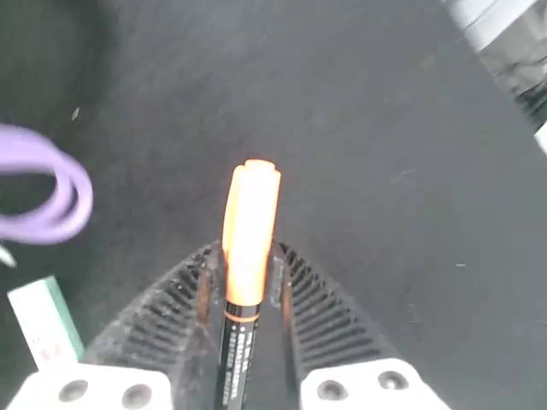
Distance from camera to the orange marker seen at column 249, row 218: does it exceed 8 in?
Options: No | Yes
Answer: No
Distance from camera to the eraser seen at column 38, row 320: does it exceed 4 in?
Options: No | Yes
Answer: Yes
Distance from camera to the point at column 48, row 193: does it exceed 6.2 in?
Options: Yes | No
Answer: Yes
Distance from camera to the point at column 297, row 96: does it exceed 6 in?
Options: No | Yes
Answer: Yes
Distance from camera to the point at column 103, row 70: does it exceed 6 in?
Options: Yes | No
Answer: Yes
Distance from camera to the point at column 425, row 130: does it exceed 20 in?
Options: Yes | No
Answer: No
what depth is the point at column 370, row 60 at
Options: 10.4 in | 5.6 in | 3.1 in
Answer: 10.4 in
